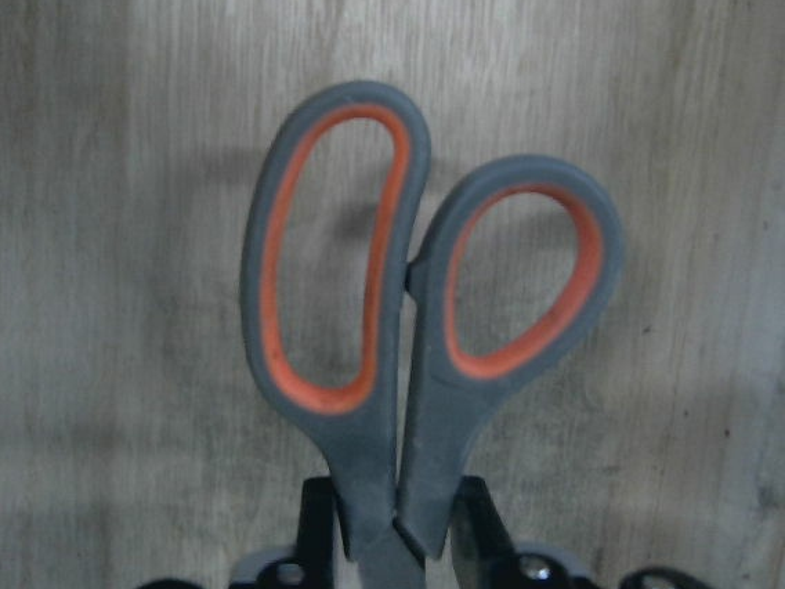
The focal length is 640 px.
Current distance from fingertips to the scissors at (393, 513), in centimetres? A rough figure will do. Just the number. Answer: 2
